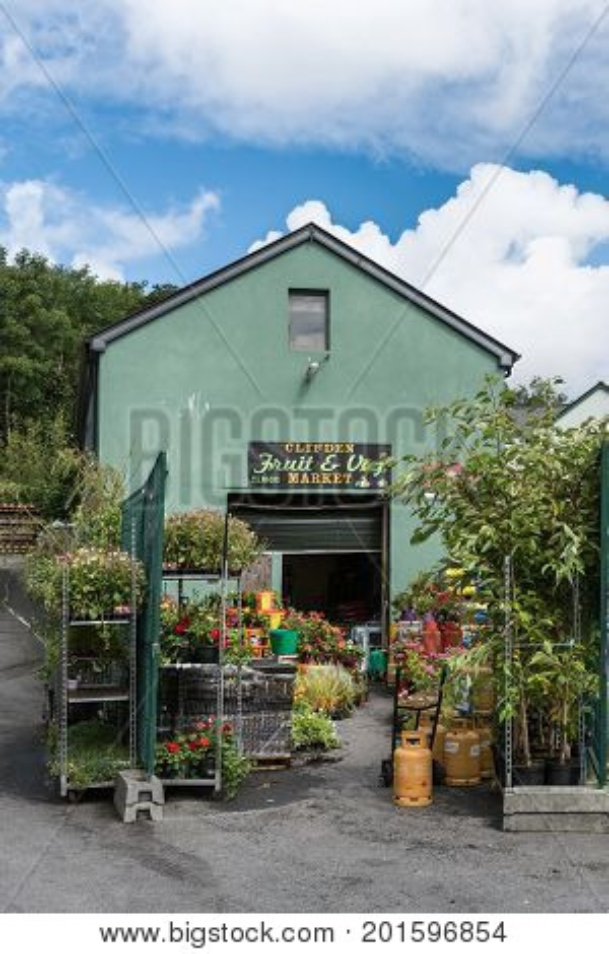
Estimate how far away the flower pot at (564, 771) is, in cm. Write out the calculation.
Edge pixels: (545, 772), (579, 772)
Real span ≈ 27.9 cm
Span in pixels = 579 - 545 = 34 px
Focal length ≈ 1100 px
Distance = focal length · real span / span in pixels = 1100 · 27.9 / 34 = 902.6 cm
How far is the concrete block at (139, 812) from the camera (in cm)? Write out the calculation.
Edge pixels: (117, 813), (163, 810)
Real span ≈ 37.1 cm
Span in pixels = √((163 - 117)² + (813 - 810)²) = 46 px
Distance = focal length · real span / span in pixels = 1100 · 37.1 / 46 = 887.2 cm
